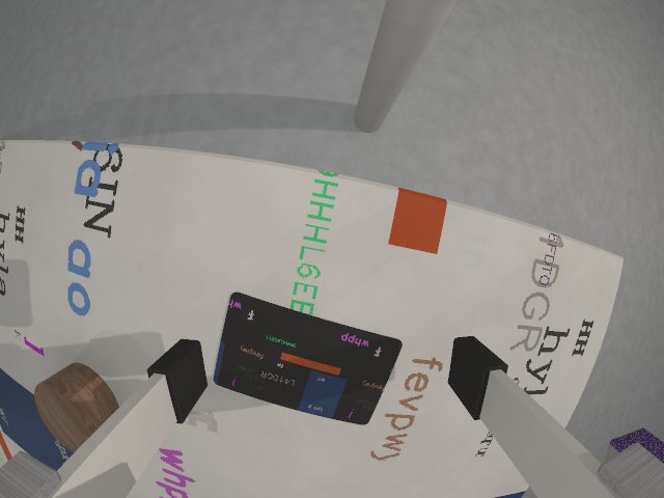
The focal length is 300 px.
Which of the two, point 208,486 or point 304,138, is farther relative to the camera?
point 304,138

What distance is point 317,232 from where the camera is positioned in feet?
0.441

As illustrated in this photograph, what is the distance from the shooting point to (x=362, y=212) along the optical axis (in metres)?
0.134

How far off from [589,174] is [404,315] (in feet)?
4.397

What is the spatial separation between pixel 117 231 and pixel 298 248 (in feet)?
0.325

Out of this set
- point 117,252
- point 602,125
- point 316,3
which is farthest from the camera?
point 602,125

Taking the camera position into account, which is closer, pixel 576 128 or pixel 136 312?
pixel 136 312

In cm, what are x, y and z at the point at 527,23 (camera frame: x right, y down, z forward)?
(83.9, -96.8, 84.2)

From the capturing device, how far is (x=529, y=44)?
0.853m

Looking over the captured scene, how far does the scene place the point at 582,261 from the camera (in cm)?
13.9

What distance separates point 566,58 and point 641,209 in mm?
824

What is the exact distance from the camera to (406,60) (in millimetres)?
430

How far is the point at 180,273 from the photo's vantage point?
135 millimetres

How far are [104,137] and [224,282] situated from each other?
117.1 centimetres

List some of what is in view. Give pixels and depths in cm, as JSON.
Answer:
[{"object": "cylinder", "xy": [74, 404], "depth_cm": 10.8}, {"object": "card", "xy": [303, 360], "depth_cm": 13.9}]

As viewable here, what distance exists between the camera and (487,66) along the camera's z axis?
34.06 inches

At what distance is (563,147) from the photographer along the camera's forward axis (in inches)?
35.34

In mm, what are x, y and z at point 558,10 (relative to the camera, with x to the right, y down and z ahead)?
(1095, -1151, 830)
